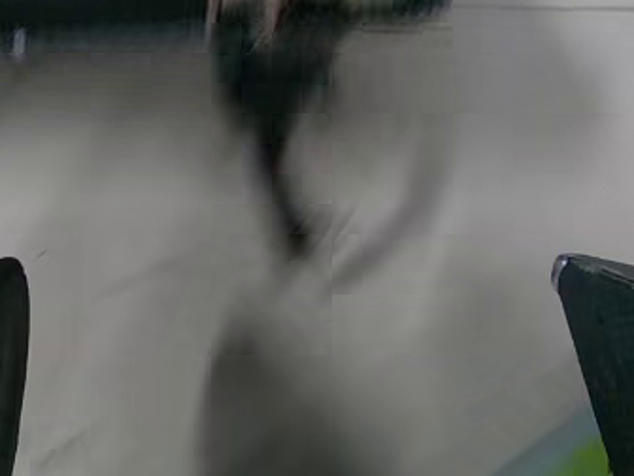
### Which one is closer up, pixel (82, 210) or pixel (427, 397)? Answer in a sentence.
Weighing pixel (82, 210) against pixel (427, 397) for camera distance, the nearer is pixel (427, 397).

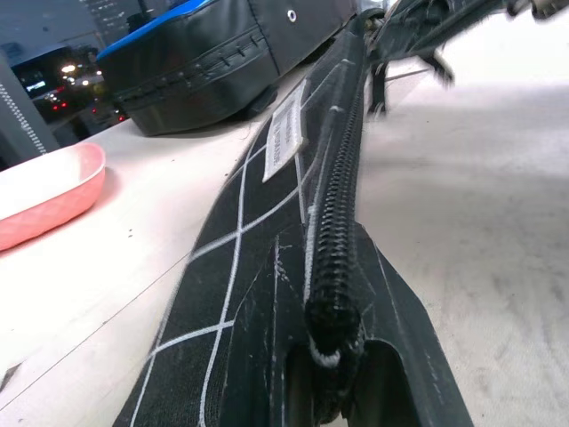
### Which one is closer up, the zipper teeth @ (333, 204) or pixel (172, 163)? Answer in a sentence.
Weighing the zipper teeth @ (333, 204) against pixel (172, 163) for camera distance, the nearer is the zipper teeth @ (333, 204).

